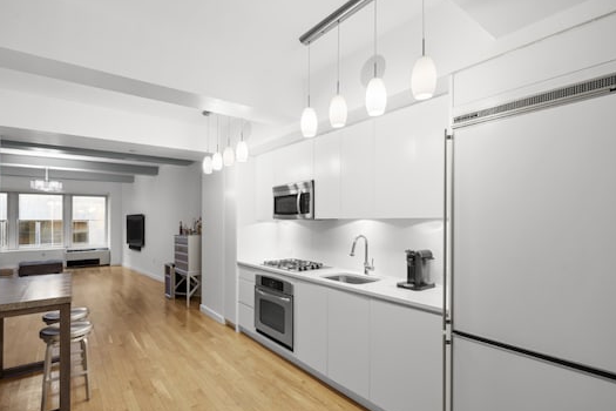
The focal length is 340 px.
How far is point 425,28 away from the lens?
2.26 m

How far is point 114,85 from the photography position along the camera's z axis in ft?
7.82

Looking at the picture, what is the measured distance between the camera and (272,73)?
303 cm

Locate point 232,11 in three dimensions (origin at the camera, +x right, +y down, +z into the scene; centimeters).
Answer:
(-49, -126, 221)

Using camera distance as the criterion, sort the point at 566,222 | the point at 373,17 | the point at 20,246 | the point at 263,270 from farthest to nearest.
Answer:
the point at 20,246, the point at 263,270, the point at 373,17, the point at 566,222

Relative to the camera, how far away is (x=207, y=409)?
2522 mm

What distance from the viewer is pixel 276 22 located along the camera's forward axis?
234 centimetres

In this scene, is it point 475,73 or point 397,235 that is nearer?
point 475,73

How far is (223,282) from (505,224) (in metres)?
3.73

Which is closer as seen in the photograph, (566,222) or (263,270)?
(566,222)

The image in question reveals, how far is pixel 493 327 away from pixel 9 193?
1199 centimetres

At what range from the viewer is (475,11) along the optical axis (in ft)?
5.39

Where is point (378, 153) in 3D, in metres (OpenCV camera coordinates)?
(0.57, -0.42, 2.79)

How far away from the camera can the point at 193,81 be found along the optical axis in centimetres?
254

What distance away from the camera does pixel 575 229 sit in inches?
58.5

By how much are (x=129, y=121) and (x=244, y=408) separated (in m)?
3.52

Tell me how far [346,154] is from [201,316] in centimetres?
348

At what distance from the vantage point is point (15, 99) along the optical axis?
11.2 feet

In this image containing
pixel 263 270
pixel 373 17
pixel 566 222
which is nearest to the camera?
pixel 566 222

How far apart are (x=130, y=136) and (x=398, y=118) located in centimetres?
327

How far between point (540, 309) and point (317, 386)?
199cm

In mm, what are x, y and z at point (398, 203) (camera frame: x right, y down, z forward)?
(685, -9, 2624)
